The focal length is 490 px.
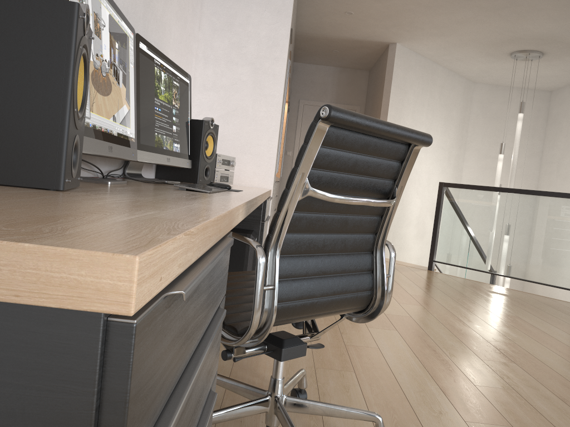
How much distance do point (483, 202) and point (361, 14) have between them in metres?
2.40

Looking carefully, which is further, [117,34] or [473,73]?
[473,73]

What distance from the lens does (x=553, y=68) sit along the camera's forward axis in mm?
6524

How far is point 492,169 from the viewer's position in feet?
25.9

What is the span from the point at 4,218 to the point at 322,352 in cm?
213

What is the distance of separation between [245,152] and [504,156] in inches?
233

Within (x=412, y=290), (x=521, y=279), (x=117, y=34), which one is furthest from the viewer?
(x=521, y=279)

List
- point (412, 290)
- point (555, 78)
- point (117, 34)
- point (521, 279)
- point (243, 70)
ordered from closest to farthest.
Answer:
point (117, 34)
point (243, 70)
point (412, 290)
point (521, 279)
point (555, 78)

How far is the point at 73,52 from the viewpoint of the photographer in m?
0.85

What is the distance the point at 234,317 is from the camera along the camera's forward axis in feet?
4.29

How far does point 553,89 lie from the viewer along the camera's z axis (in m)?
7.68

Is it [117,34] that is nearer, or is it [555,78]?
[117,34]

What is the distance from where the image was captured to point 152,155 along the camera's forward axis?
1.95m

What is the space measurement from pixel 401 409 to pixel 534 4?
4241mm

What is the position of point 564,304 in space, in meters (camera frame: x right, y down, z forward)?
(2.48, 0.81, 4.39)

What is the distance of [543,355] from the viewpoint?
9.14ft

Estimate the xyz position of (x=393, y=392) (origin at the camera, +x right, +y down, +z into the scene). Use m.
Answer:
(0.45, 0.74, 2.03)

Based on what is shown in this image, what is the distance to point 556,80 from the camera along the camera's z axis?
7112 millimetres

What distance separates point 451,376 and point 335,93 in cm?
614

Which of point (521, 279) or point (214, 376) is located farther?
point (521, 279)

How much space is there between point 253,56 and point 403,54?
3655 millimetres

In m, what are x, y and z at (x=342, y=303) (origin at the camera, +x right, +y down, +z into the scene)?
(0.17, 0.26, 1.42)

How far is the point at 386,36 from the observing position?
237 inches
